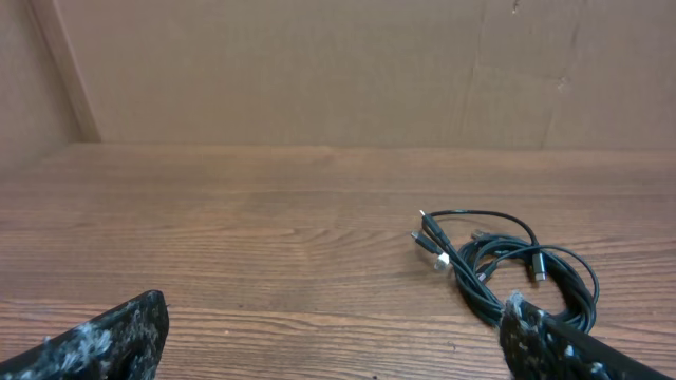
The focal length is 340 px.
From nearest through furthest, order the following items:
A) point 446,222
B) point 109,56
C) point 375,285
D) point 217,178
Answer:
point 375,285 → point 446,222 → point 217,178 → point 109,56

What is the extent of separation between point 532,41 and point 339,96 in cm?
30.6

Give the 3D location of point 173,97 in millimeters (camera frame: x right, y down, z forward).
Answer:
(-279, -157, 576)

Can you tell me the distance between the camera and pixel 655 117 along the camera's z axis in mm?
565

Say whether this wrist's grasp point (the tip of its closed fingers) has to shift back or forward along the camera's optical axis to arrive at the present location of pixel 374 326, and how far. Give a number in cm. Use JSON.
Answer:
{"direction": "forward", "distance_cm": 19.0}

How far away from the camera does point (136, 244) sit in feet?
1.249

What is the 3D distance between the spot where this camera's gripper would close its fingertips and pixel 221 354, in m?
0.214

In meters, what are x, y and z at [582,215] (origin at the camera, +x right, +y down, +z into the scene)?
(0.300, 0.031, 0.419)

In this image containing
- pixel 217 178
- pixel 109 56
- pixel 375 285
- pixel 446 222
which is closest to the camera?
pixel 375 285

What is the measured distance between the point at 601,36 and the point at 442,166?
0.303 metres

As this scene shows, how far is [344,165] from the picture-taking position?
1.783ft

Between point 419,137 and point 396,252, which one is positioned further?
point 419,137

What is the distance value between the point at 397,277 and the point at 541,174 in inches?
12.71

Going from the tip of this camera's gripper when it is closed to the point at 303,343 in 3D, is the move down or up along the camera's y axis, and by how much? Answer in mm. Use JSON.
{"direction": "down", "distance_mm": 88}

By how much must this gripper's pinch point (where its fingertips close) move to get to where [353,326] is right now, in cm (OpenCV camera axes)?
(1.3, 8.0, 19.1)

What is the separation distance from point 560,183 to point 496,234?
0.214 meters

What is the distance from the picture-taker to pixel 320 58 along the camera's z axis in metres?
0.538

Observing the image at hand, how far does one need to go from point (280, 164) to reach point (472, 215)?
0.297 meters

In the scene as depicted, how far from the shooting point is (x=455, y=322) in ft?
0.945

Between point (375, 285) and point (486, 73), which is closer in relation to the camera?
point (375, 285)

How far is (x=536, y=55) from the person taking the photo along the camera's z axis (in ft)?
1.721

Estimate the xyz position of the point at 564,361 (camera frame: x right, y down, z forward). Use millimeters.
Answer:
(46, 35, 70)

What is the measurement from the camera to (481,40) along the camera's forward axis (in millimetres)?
517

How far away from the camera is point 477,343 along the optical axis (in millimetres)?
271

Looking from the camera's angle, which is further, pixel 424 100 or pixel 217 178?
pixel 424 100

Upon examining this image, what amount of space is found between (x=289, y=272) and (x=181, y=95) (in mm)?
398

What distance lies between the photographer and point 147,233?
397 mm
